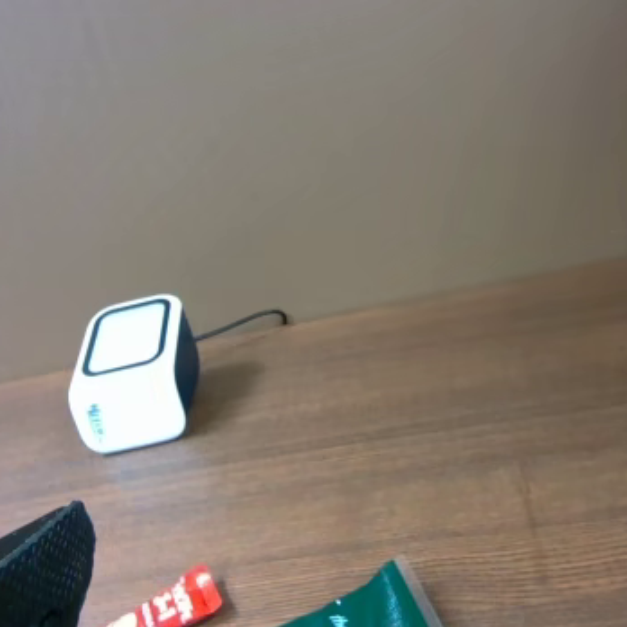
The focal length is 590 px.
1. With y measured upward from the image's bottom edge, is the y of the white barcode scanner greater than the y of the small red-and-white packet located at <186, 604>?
yes
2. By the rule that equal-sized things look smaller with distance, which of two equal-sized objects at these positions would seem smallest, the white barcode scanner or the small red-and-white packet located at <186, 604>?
the white barcode scanner
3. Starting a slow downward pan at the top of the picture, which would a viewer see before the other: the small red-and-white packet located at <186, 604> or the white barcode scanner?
the white barcode scanner
